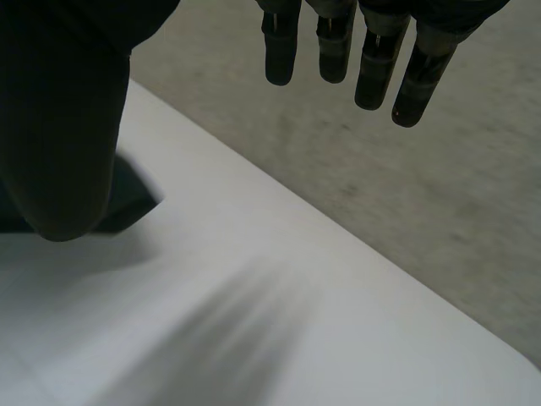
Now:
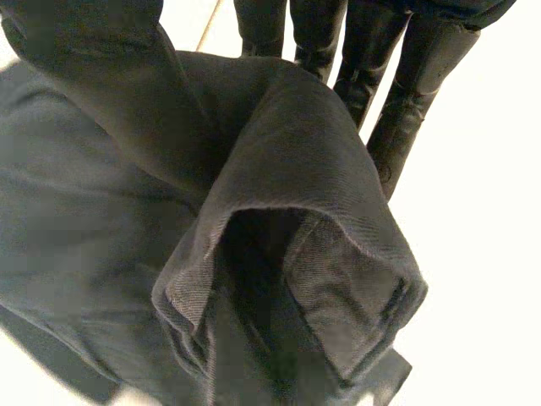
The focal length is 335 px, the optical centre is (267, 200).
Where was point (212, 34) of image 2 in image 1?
out of view
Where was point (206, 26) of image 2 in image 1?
out of view
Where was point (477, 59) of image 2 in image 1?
out of view
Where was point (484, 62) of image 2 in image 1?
out of view
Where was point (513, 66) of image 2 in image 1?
out of view
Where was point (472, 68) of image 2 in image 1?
out of view
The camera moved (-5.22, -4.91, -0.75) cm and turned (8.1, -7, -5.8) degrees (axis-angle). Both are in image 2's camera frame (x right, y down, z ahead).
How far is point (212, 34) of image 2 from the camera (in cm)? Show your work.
Match in image 1: out of view, so can't triangulate
Estimated depth: about 88.2 cm
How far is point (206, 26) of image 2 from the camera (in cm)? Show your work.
Match in image 1: out of view, so can't triangulate
Estimated depth: about 88.6 cm
